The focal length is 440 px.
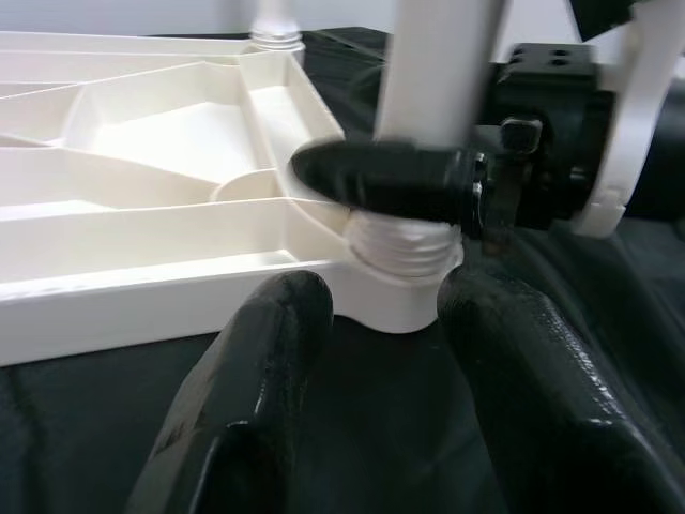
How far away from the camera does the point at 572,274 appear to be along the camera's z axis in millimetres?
254

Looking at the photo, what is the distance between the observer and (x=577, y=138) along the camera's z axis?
12.8cm

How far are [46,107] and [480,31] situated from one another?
263 millimetres

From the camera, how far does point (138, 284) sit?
0.534 feet

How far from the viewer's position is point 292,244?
0.683 feet

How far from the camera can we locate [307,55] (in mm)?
493

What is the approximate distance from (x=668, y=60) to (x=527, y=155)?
0.040 m

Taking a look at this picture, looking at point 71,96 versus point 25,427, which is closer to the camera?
point 25,427

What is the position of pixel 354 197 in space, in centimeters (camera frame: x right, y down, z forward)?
(0.3, -1.9, 14.4)

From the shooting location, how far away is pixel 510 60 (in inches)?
5.70

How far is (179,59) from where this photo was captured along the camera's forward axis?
0.353 m

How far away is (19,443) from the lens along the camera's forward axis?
143 millimetres

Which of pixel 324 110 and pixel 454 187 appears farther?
pixel 324 110

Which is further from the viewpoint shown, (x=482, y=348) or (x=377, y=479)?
(x=377, y=479)

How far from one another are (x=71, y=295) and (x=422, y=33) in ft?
0.501

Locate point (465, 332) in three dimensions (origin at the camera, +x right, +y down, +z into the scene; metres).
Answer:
(0.022, 0.014, 0.081)

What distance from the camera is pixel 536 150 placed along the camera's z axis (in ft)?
0.430

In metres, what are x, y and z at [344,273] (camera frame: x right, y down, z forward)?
(-0.001, 0.008, 0.187)

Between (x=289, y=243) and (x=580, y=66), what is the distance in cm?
13.6

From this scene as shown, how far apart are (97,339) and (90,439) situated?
1.53 inches

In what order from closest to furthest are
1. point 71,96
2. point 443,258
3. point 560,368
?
point 560,368 < point 443,258 < point 71,96

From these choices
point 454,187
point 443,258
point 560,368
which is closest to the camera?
point 560,368

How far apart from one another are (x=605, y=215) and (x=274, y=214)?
0.133m
